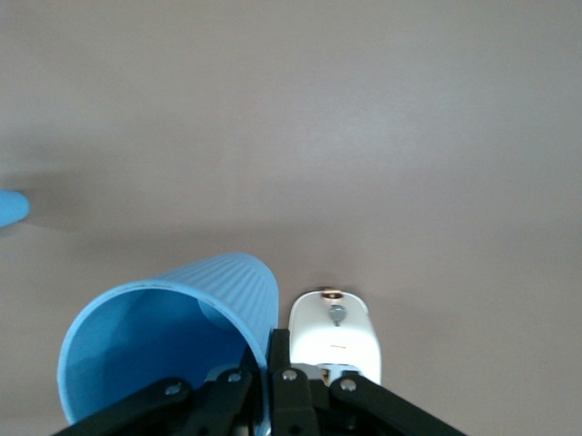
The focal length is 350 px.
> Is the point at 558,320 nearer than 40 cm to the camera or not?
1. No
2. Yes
1
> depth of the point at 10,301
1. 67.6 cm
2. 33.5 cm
1
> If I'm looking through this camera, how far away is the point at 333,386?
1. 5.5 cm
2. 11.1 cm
2
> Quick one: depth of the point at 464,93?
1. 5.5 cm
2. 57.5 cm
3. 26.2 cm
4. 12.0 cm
2
